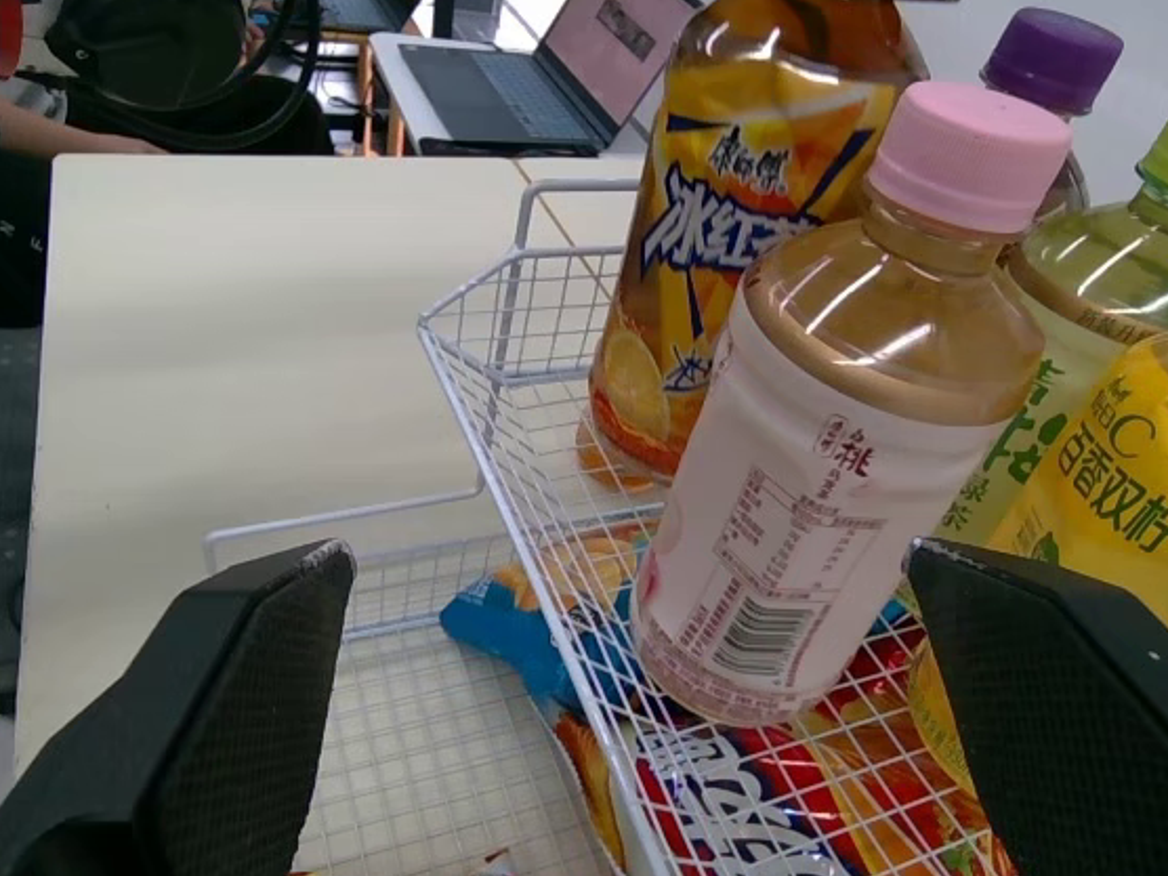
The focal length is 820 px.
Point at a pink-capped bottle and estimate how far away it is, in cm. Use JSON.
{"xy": [879, 353], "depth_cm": 15.6}
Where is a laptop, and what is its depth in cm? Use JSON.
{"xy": [561, 97], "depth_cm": 114.1}
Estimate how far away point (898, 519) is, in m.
0.174
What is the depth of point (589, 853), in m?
0.317
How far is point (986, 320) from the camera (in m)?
0.159
